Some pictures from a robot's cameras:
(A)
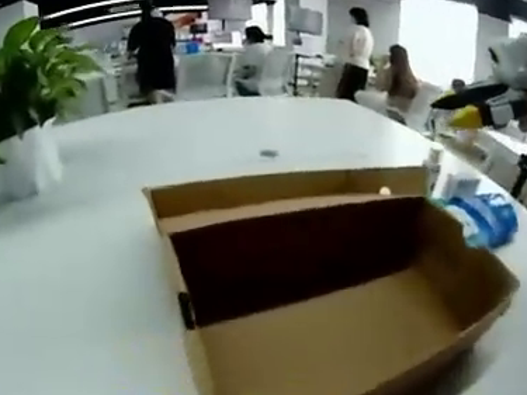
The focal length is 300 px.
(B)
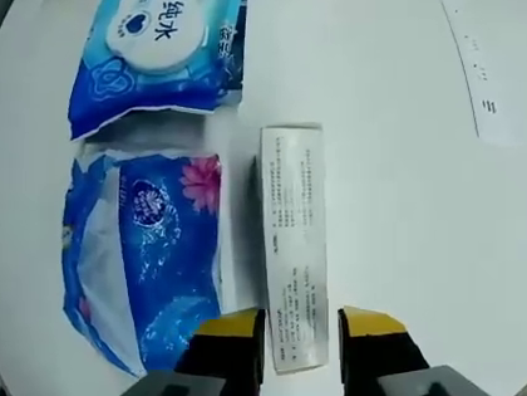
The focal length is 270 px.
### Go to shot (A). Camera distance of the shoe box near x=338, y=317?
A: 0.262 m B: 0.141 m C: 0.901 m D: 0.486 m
A

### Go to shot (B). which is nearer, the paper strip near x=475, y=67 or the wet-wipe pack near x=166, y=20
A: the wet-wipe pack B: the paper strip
A

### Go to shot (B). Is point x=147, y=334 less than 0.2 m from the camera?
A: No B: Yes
B

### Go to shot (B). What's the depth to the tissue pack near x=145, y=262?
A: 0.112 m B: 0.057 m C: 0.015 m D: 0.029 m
A

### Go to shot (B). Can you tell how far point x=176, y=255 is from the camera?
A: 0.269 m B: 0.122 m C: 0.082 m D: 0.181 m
B

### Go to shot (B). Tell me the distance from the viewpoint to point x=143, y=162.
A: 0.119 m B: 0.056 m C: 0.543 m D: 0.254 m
A

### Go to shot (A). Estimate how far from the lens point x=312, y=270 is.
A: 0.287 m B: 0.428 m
A

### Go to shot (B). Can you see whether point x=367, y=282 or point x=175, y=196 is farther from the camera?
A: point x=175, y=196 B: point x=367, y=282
B

